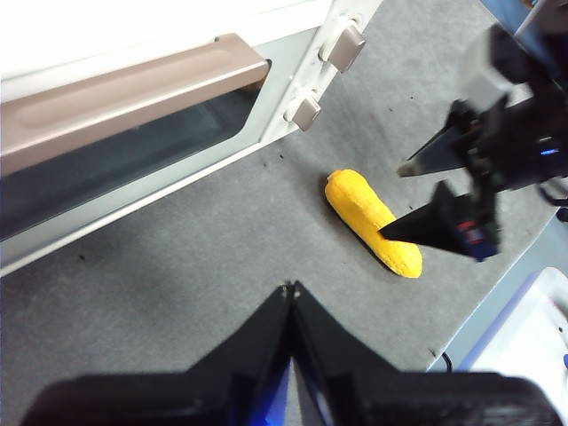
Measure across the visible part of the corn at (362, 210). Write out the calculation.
Actual span ≈ 13.4 cm
Edge pixels: (332, 172), (415, 277)
Span in pixels = √((415 − 332)² + (277 − 172)²) = 134 px
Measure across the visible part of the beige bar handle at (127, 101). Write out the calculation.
Actual span ≈ 2.5 cm
Edge pixels: (116, 71), (137, 125)
Span in pixels = √((137 − 116)² + (125 − 71)²) = 58 px
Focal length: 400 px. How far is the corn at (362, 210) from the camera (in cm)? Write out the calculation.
Depth = focal length × actual span ÷ span in pixels = 400 × 13.4 ÷ 134 = 40.0 cm
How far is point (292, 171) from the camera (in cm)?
43.0
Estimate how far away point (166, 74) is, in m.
0.182
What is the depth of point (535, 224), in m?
0.534
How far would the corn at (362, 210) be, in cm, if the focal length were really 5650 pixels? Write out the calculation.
Depth = focal length × actual span ÷ span in pixels = 5650 × 13.4 ÷ 134 = 565.0 cm
